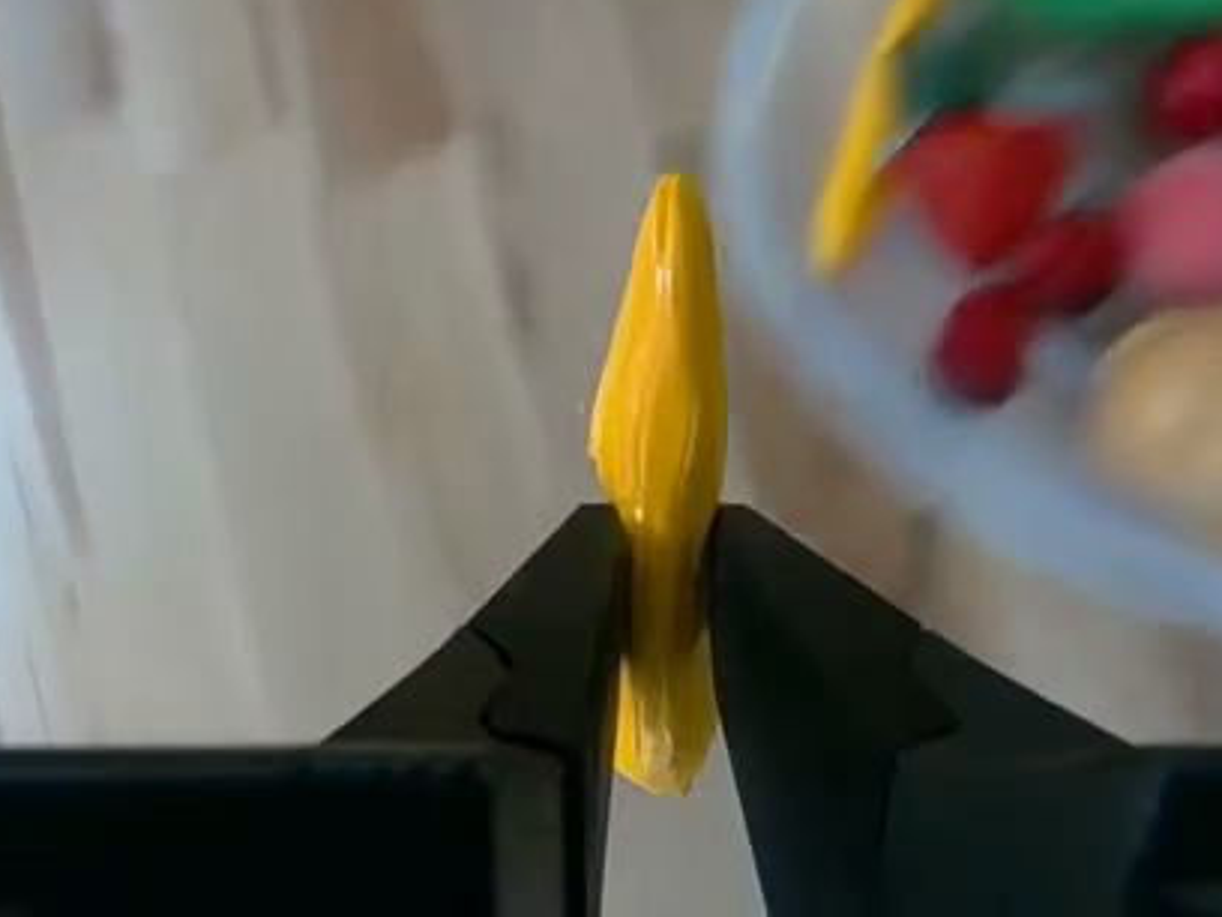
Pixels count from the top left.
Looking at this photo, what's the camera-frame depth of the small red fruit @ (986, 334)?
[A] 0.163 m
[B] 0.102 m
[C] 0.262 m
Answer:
A
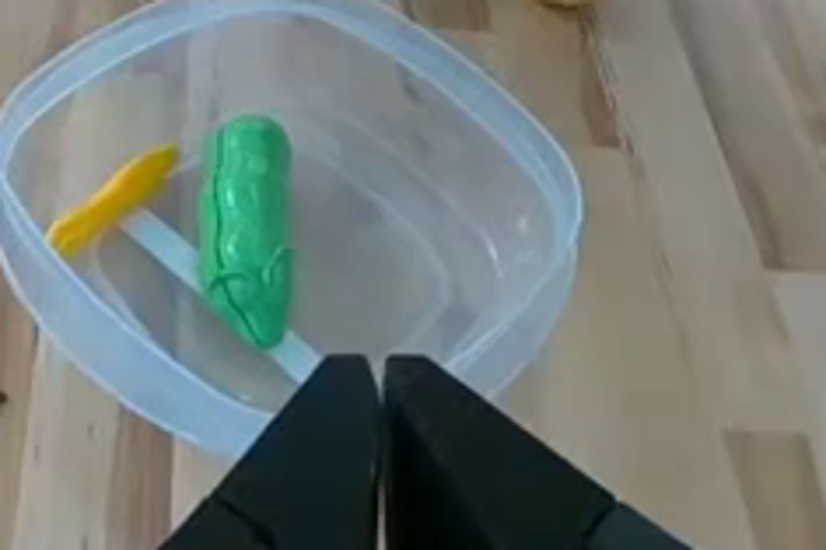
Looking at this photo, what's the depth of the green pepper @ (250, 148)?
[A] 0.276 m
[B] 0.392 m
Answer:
B
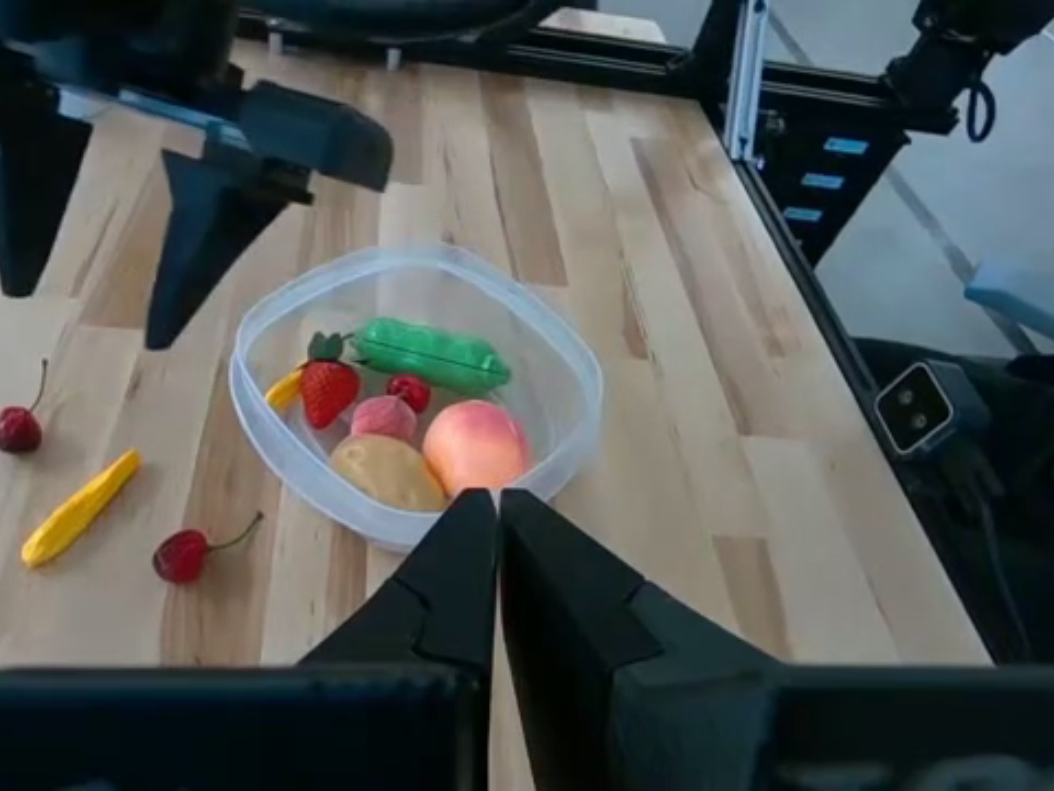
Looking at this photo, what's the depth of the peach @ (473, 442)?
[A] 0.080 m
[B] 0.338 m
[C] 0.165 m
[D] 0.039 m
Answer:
B
